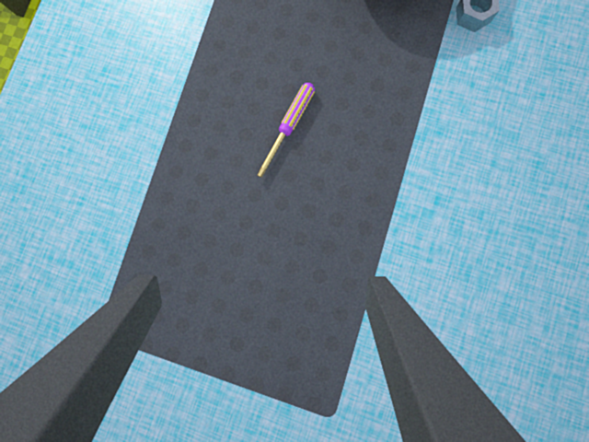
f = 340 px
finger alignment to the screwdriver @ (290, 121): 0.3 inches to the right, 0.4 inches up
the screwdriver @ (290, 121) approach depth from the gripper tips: 12.1 inches
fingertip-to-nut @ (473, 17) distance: 16.8 inches
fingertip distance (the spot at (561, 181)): 16.0 inches
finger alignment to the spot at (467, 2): 8.2 inches to the right, 5.2 inches up
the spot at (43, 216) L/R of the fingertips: left
